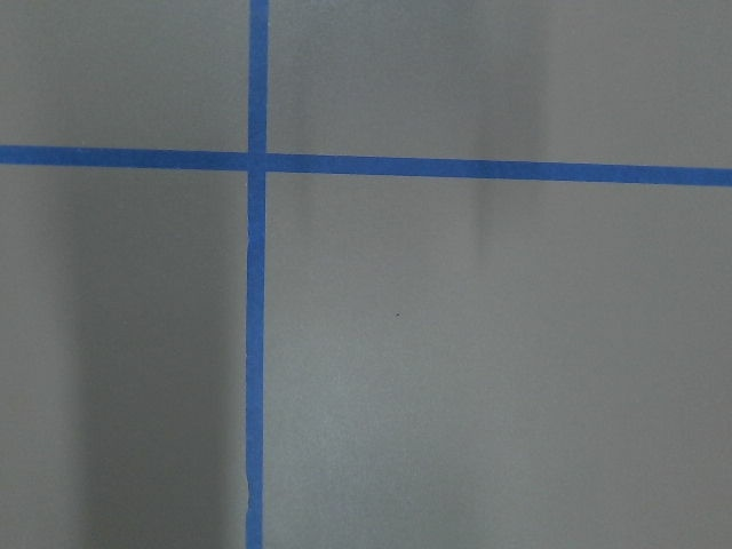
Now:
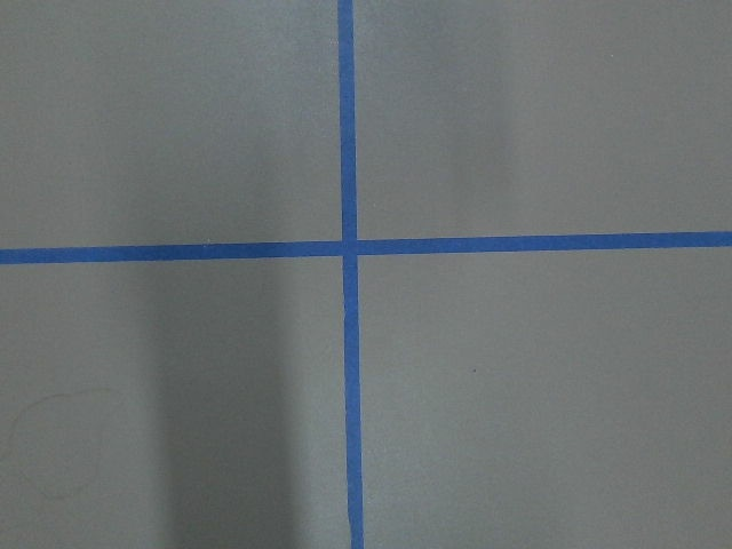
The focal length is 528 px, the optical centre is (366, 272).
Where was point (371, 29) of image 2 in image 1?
out of view
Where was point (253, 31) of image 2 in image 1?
out of view
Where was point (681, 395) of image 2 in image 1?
[647, 386]
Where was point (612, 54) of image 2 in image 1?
[586, 32]
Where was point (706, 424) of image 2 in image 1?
[672, 416]
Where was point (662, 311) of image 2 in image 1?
[631, 300]
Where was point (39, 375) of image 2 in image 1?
out of view
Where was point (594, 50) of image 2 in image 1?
[567, 28]
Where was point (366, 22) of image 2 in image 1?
out of view
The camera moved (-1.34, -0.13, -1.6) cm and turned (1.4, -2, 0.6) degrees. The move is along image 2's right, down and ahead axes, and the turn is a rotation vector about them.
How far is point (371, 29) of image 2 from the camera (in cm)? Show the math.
In image 1: out of view, so can't triangulate
Depth: about 34.9 cm
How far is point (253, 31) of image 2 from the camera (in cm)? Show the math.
In image 1: out of view, so can't triangulate
Depth: about 34.8 cm
